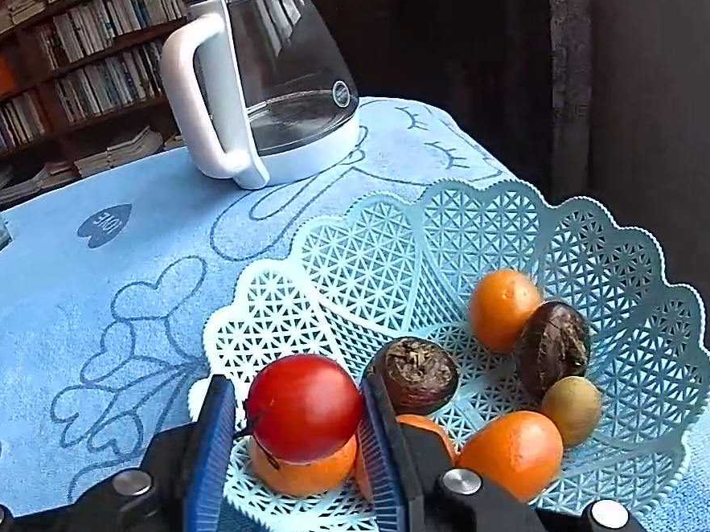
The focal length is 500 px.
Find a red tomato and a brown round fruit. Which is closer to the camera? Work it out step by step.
Red tomato: pixel (304, 405), depth ≈ 11.0 cm
Brown round fruit: pixel (420, 376), depth ≈ 20.8 cm
Depths: 11.0 < 20.8
Closer to the camera: red tomato
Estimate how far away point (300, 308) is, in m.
0.26
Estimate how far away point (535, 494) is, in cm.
15.4
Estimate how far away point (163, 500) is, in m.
0.08
